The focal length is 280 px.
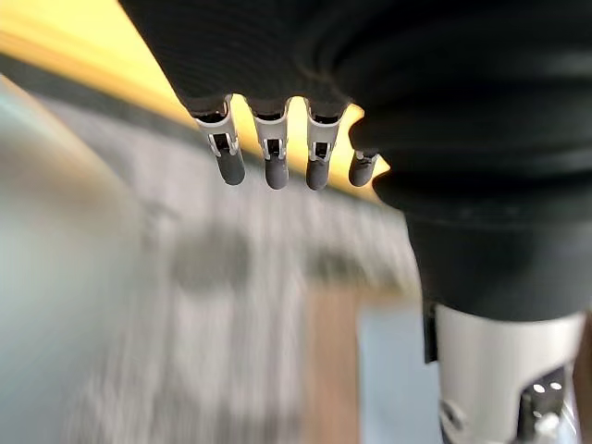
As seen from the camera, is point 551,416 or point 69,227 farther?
point 69,227

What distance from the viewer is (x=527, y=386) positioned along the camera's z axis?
0.223 ft

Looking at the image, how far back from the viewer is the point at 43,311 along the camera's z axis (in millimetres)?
183

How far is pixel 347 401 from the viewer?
538 mm

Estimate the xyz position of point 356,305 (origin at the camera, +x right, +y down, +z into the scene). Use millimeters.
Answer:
(106, 150, 566)

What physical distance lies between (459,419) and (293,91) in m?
0.11

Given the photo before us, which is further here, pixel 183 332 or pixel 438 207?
pixel 183 332

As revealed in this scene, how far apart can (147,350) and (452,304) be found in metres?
0.52

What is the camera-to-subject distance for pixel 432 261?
67 mm

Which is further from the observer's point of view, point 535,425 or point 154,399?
point 154,399

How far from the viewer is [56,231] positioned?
0.18m

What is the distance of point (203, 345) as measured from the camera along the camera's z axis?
0.51 meters

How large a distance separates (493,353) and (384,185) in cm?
4.8

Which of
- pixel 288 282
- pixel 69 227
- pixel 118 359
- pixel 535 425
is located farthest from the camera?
pixel 288 282

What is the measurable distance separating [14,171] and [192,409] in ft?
1.53

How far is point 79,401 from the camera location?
15.65 inches

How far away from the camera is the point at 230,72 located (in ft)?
0.24

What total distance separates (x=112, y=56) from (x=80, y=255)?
0.881 feet

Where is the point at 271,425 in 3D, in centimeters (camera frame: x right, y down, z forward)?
(-6.5, 38.5, 55.6)

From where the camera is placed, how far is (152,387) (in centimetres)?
45.3

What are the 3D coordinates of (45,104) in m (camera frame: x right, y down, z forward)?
(-0.403, -0.198, 0.430)

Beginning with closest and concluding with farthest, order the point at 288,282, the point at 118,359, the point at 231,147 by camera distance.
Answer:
1. the point at 231,147
2. the point at 118,359
3. the point at 288,282

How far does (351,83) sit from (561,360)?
76mm
